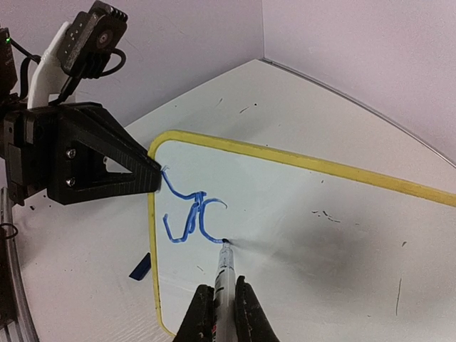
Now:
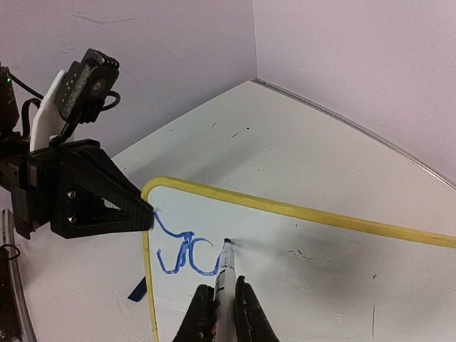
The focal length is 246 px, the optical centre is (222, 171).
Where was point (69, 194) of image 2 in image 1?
[68, 152]
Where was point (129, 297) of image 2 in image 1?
[130, 275]
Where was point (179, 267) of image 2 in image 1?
[188, 234]
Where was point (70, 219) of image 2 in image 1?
[68, 181]
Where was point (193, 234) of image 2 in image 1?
[205, 194]
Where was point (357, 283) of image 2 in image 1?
[384, 251]
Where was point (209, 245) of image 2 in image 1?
[222, 206]
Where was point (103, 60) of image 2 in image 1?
[112, 9]
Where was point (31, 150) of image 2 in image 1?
[29, 108]
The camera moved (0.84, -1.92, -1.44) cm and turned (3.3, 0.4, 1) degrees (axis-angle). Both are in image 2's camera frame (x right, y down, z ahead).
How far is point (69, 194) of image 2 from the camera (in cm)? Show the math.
Same point in image 1: (68, 152)
Lens distortion: too large to triangulate
Estimated depth ≈ 15.5 cm
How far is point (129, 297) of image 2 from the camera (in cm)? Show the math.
Same point in image 1: (130, 275)
Lens distortion: too large to triangulate
Estimated depth ≈ 28.9 cm
